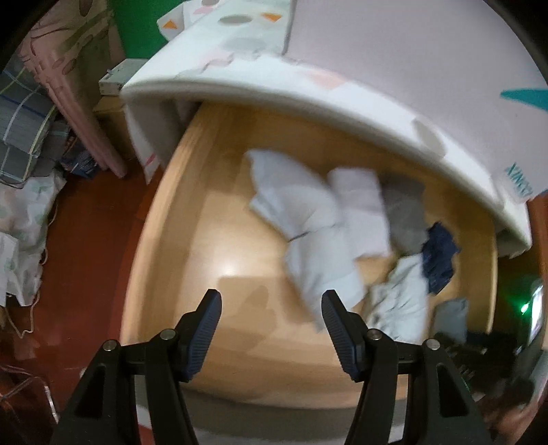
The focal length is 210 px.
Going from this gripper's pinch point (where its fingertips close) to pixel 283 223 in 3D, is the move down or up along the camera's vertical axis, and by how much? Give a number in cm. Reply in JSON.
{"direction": "up", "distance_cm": 4.6}

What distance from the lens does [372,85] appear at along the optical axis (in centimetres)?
9.9

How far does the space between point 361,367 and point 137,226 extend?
24.47 inches

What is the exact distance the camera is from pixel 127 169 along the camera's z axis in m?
0.544

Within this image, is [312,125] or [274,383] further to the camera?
[312,125]

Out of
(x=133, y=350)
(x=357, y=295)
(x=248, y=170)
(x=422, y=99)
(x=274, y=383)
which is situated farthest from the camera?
(x=248, y=170)

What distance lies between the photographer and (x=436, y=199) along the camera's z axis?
0.249 meters

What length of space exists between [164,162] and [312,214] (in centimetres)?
15.0

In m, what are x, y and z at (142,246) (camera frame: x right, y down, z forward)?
(-0.090, 0.008, 0.128)

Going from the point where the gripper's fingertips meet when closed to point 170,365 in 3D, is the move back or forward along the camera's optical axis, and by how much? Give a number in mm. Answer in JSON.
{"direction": "back", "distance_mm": 74}

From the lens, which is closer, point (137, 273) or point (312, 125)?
point (137, 273)

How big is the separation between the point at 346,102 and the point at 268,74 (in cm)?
4.6

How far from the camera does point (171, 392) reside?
4.4 cm

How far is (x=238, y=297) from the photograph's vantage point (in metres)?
0.197

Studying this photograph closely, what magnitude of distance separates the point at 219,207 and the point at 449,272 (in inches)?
11.33

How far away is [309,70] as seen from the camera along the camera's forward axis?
0.321 feet

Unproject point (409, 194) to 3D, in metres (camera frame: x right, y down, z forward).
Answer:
(0.161, -0.047, 0.203)

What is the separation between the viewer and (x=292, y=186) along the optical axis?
0.178m

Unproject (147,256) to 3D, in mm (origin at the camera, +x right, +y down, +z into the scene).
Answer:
(-86, 15, 128)

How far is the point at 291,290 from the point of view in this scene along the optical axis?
20.4 centimetres

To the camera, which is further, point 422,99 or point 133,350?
point 422,99

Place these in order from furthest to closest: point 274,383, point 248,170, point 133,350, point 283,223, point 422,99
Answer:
1. point 248,170
2. point 283,223
3. point 274,383
4. point 422,99
5. point 133,350

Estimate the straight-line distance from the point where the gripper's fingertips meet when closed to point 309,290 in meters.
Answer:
0.048

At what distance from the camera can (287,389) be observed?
11.9cm

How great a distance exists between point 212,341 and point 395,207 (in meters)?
0.236

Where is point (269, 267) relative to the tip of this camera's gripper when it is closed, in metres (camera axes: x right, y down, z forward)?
(-0.001, -0.003, 0.076)

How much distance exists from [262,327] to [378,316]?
11.6cm
